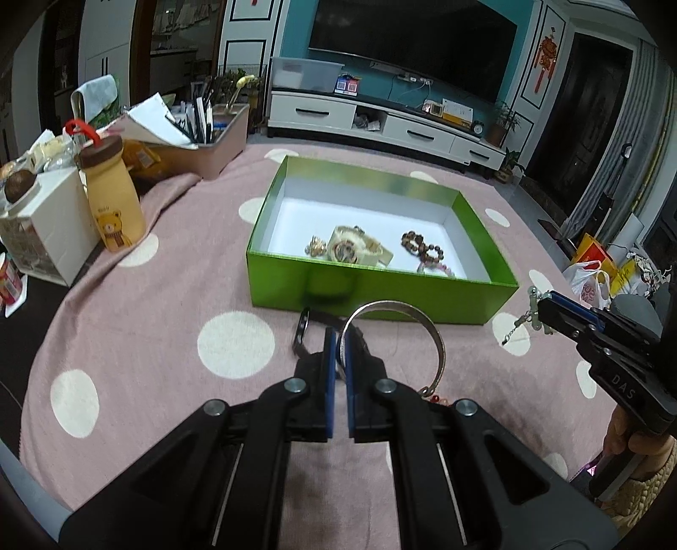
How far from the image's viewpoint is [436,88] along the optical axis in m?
1.69

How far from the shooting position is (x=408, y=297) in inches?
9.24

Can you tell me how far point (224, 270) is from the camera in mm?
268

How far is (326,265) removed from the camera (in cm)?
20.4

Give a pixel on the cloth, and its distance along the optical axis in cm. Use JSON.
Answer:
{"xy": [127, 322], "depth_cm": 19.4}

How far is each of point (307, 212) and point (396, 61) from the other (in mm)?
1951

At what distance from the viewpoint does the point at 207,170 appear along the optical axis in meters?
0.38

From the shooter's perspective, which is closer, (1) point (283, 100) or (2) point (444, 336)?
(2) point (444, 336)

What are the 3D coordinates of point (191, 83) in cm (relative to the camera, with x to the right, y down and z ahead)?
(-203.1, -255.3, 246.4)

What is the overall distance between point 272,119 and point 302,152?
1.40m

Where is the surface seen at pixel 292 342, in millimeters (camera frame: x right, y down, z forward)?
(-42, 67, 228)

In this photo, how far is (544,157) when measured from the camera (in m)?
2.07

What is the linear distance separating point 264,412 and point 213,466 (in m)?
0.02

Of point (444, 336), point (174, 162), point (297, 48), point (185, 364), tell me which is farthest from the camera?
point (297, 48)

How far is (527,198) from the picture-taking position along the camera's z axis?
2.14 m

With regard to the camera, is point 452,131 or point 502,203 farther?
point 452,131

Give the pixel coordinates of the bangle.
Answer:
(417,326)

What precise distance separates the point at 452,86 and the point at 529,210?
1.32 metres

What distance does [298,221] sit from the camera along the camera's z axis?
34.7cm
